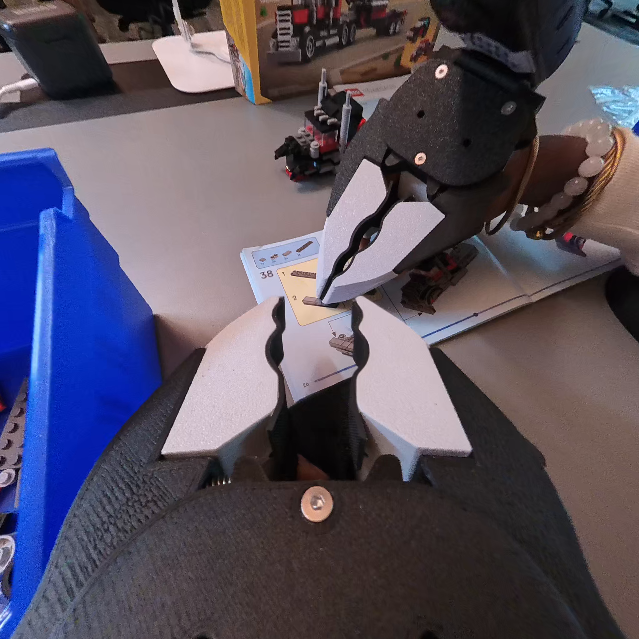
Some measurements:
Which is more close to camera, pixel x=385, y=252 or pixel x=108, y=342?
Pixel x=108, y=342 is nearer.
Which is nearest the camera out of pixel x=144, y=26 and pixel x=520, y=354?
Pixel x=520, y=354 is in front.
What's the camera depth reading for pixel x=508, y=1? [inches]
Roughly 2.8 in from the viewpoint.
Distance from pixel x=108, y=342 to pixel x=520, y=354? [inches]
It comes to 9.4 in.
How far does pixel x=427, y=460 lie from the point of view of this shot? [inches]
The camera is 2.4 in from pixel x=427, y=460.
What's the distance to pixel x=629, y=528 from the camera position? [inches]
Estimated at 5.7 in.
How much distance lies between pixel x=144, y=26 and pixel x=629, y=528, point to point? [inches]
roughly 97.7 in
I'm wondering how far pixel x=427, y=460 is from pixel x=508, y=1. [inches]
Close to 4.7 in.
